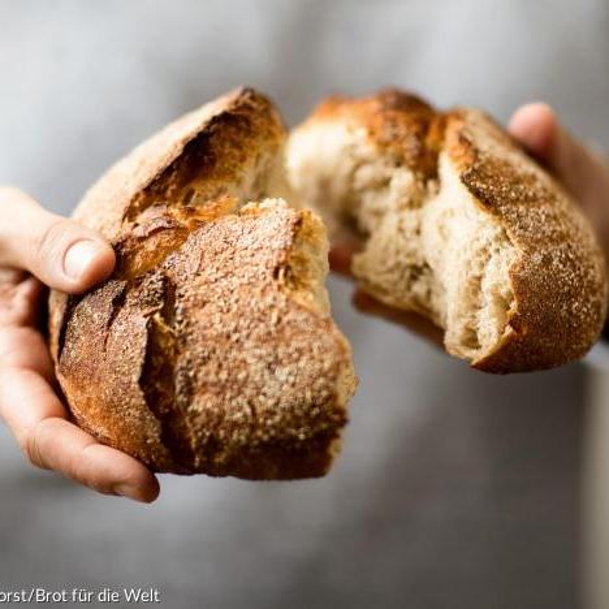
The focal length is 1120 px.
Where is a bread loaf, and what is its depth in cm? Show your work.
Pixel: (206, 307)
Edges: (194, 112), (221, 475)
Span in the image = √((221 - 194)² + (475 - 112)²) = 364 px
True span ≈ 12.5 cm
Distance = focal length × true span / span in the image = 1120 × 12.5 / 364 = 38.5 cm
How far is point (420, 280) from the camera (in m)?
0.466
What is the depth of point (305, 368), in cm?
36.5
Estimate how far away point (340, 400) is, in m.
0.367
